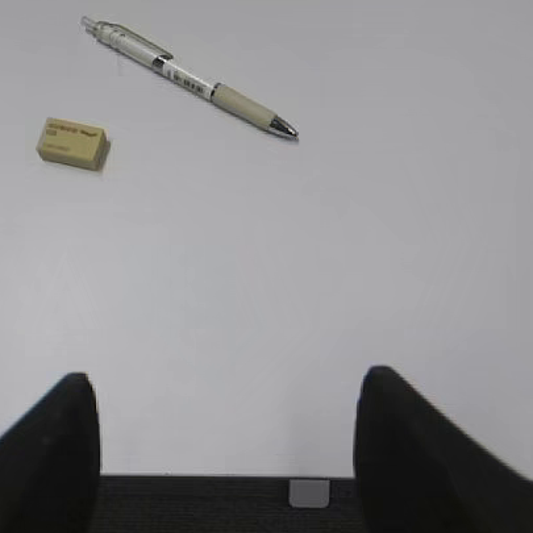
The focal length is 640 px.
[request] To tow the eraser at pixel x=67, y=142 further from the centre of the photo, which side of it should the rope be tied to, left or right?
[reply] Left.
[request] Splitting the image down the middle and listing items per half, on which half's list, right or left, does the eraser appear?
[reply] Left.
